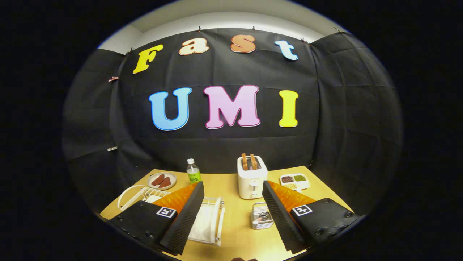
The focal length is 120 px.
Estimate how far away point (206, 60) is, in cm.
63.6
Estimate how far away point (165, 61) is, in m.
0.597
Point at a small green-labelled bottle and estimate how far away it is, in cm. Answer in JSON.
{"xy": [193, 172], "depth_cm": 47.5}
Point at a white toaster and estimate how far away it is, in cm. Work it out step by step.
Location: (251, 178)
Edge pixels: (237, 178), (267, 176)
Span in pixels = √((267 - 237)² + (178 - 176)²) = 30 px
Physical span ≈ 11.2 cm
Distance = focal length × physical span / span in pixels = 120 × 11.2 / 30 = 44.8 cm
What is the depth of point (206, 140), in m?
0.725
